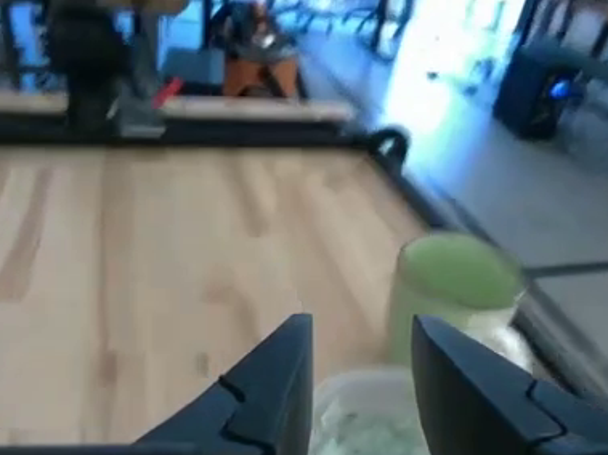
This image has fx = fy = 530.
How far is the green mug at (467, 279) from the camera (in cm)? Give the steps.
True size ≈ 9.8 cm
Edge pixels: (389, 311), (512, 261)
Size in the image = sqrt((512 - 389)^2 + (311 - 261)^2) = 133 px
Depth = focal length * true size / size in the image = 530 * 9.8 / 133 = 39.1 cm
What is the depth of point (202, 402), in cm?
6.9
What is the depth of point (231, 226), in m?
0.55
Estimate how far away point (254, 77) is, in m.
2.56
